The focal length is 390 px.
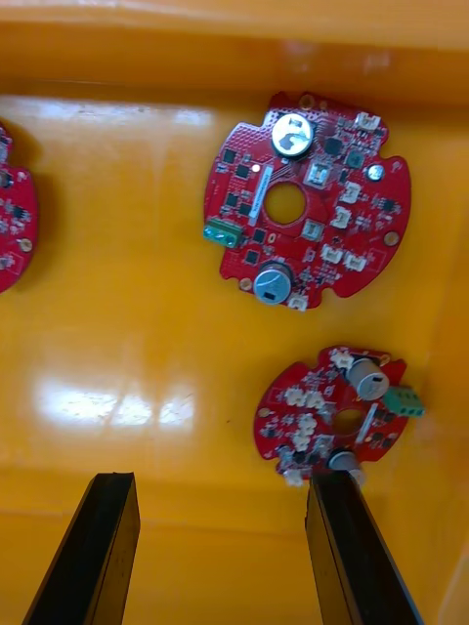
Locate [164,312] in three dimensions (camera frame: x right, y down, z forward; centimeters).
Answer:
(-3.2, 0.5, 20.4)

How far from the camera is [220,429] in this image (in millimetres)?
230

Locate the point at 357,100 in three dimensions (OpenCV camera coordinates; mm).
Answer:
(55, -85, 159)

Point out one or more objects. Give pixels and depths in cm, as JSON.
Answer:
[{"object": "round red circuit board", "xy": [332, 430], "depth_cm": 21.6}]

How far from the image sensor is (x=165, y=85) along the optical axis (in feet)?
0.539

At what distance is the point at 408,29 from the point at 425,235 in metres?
0.103

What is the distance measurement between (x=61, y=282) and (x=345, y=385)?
0.159 metres

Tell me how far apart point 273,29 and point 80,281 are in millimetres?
145

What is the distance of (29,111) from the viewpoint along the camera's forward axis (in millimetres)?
172

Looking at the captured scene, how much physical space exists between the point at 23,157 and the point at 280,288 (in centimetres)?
13.4

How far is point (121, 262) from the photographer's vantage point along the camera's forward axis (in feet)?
0.639

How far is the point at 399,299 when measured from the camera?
196mm

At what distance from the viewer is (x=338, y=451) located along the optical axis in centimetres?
22.0

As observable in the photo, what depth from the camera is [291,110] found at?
162 mm

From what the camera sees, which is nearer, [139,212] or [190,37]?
[190,37]

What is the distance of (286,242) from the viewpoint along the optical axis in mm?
180

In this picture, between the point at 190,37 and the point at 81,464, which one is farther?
the point at 81,464

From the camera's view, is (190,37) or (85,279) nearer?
(190,37)
